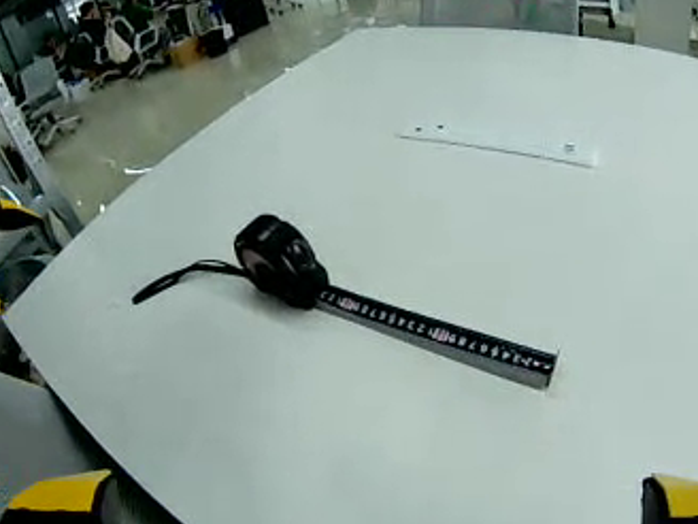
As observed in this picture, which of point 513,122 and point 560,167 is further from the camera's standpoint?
point 513,122

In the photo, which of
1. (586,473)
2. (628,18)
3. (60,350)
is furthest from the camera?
(628,18)

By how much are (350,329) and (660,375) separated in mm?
287

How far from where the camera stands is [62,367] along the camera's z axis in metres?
0.47

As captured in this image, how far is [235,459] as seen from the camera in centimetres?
34.5

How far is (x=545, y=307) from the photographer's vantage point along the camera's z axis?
1.270 ft

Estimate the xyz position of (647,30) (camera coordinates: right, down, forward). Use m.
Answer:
(1.914, -1.518, 2.176)

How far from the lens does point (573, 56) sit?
808 mm

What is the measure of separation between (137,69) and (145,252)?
5.20 m

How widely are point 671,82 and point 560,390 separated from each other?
2.431 ft

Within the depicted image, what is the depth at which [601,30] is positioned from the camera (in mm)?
2365

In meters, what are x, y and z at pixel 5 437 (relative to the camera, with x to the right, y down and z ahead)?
(-0.325, 0.161, 0.310)

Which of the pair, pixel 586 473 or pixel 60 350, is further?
pixel 60 350

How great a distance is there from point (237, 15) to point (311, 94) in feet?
15.63

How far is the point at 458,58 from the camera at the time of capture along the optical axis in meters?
0.88

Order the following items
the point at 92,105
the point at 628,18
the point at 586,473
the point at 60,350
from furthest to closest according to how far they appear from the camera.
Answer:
the point at 92,105 → the point at 628,18 → the point at 60,350 → the point at 586,473

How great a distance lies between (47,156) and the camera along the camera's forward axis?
372.1 centimetres

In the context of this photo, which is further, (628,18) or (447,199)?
(628,18)

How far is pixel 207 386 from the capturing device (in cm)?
40.7

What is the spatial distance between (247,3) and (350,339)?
5.51 meters

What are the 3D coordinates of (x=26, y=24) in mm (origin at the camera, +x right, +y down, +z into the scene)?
(-4357, -3188, 4285)

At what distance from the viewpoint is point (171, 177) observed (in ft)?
2.46

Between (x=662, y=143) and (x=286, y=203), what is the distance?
1.822 feet
